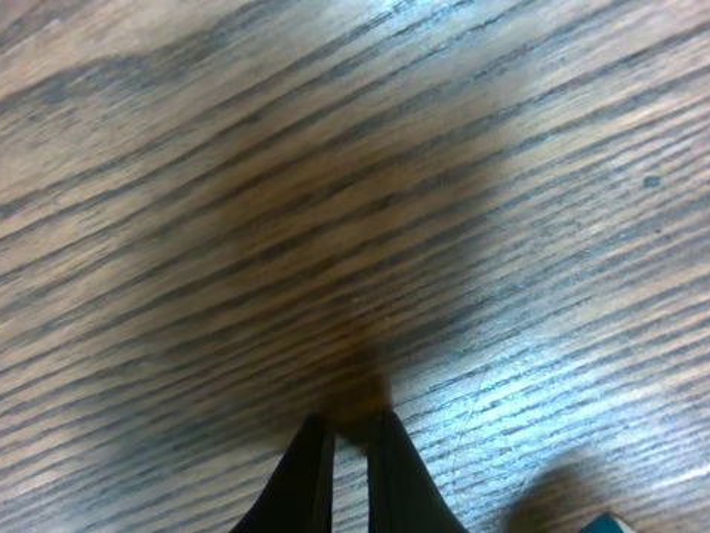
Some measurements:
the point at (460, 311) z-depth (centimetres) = 8.9
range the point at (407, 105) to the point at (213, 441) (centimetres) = 7.6
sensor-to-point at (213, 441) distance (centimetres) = 9.8
